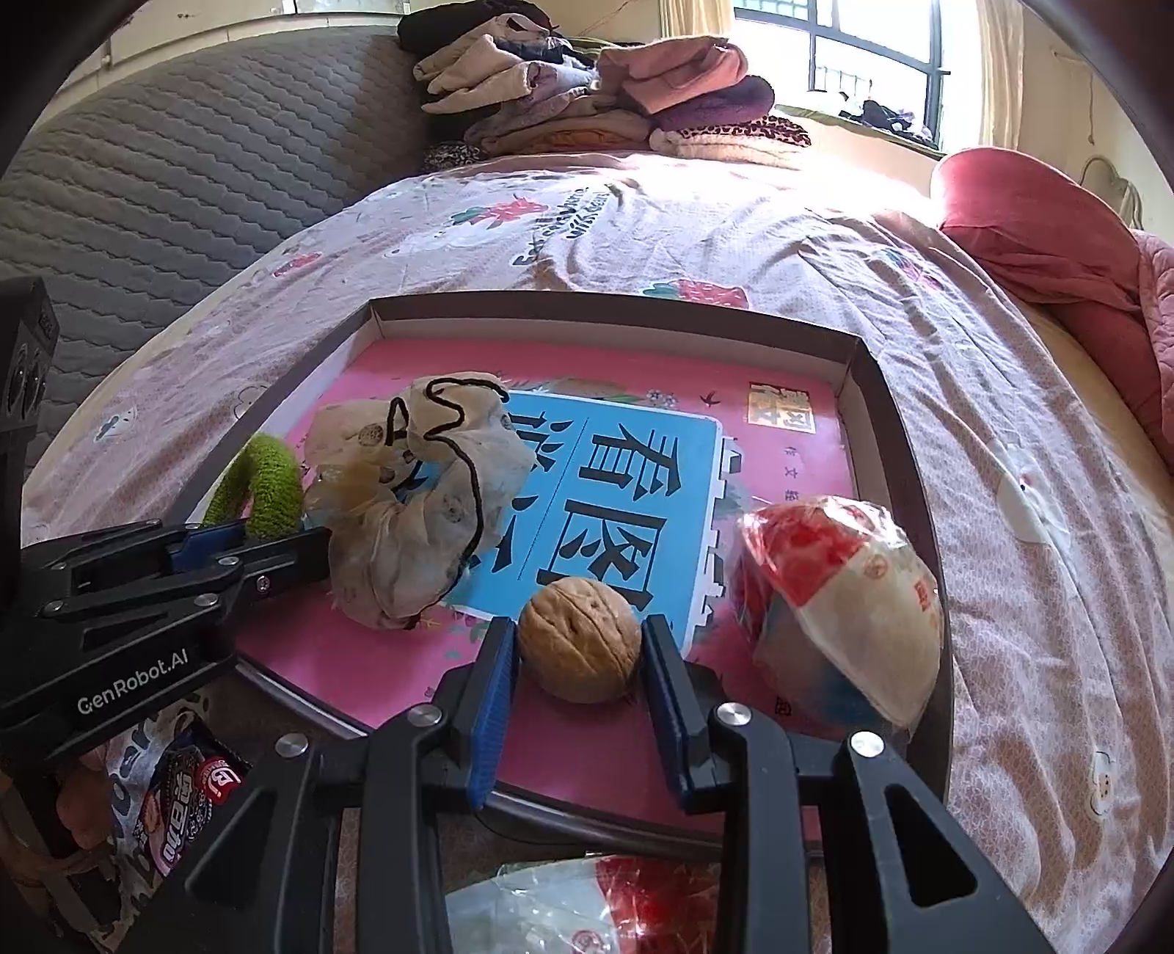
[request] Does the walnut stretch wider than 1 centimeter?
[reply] Yes.
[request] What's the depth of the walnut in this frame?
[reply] 10.8 centimeters.
